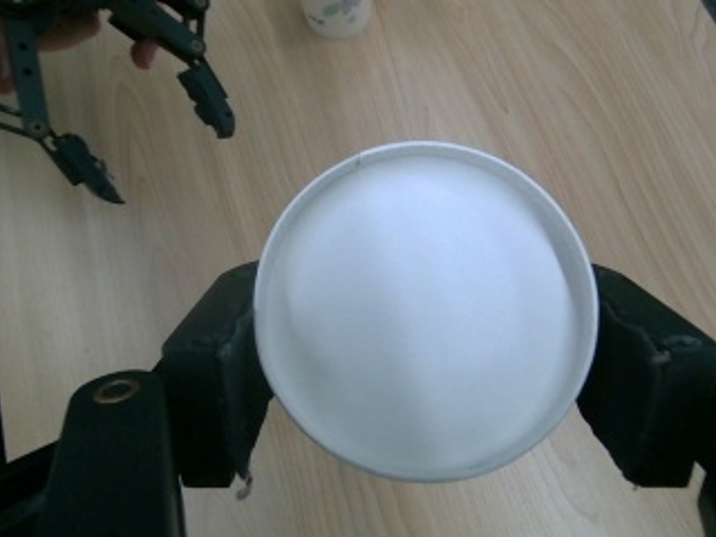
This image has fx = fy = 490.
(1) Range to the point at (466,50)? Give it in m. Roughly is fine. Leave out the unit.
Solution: 0.39
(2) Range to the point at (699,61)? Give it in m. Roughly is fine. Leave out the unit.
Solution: 0.37
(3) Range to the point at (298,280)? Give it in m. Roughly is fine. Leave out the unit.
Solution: 0.08
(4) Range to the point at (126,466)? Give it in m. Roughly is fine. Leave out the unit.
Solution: 0.06
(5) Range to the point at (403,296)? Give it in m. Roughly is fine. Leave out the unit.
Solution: 0.08
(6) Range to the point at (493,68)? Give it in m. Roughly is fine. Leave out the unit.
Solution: 0.38
